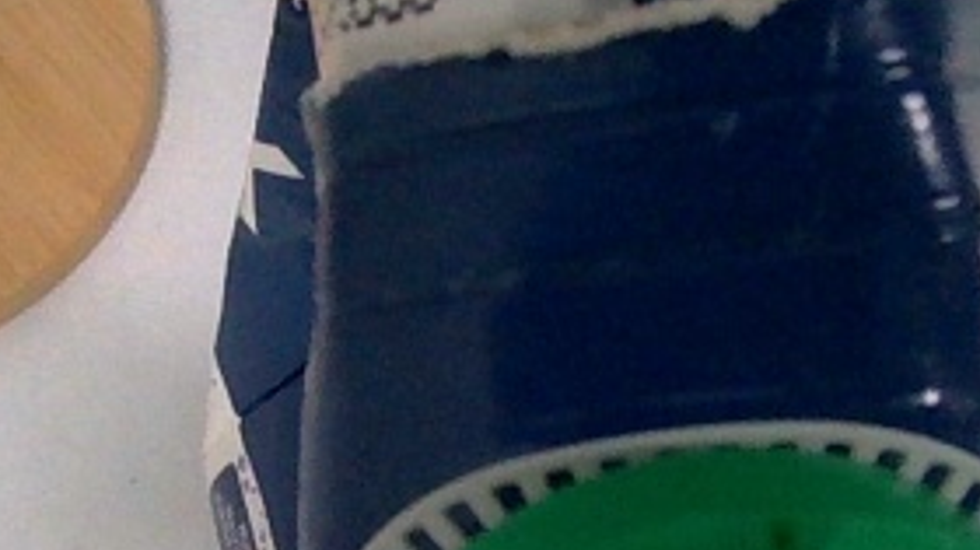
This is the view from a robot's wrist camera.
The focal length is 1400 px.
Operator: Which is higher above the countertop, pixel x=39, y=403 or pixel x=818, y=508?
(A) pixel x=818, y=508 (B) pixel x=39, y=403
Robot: A
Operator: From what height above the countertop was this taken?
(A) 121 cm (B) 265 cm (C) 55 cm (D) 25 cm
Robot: D
